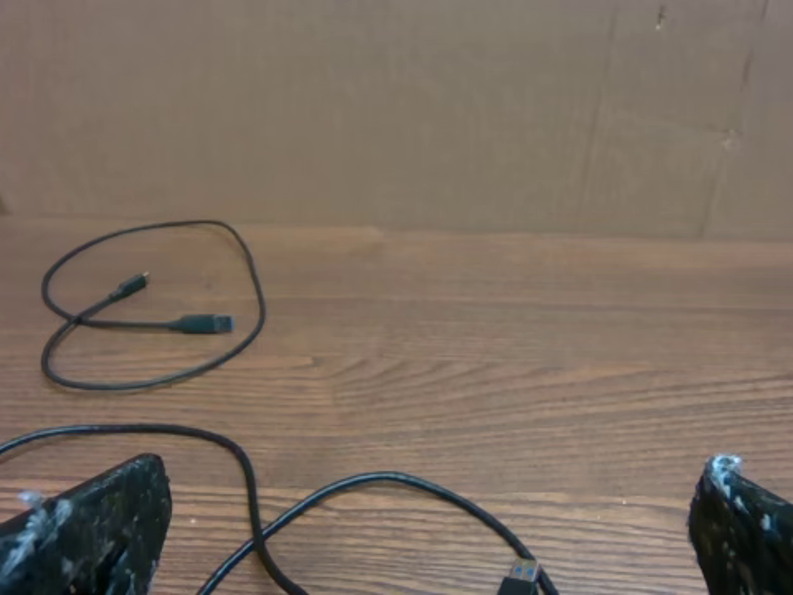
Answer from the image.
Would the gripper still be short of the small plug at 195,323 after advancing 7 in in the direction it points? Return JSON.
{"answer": true}
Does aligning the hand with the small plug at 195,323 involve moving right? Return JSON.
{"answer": false}
